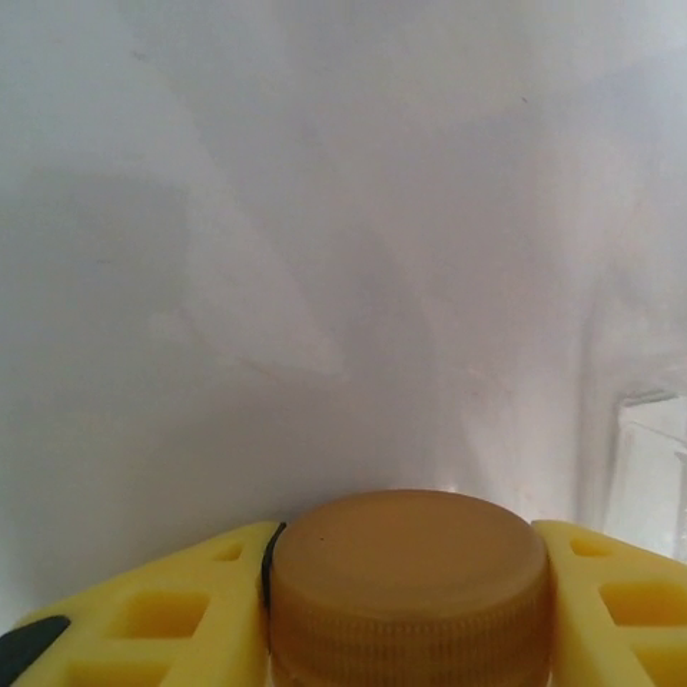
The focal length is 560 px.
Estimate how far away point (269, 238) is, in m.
0.089
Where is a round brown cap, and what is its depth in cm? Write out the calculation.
Pixel: (402, 587)
Edge pixels: (271, 588), (550, 588)
Span in pixels = 550 - 271 = 279 px
Real span ≈ 3.7 cm
Depth = focal length * real span / span in pixels = 560 * 3.7 / 279 = 7.4 cm
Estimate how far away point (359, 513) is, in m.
0.090
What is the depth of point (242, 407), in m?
0.091
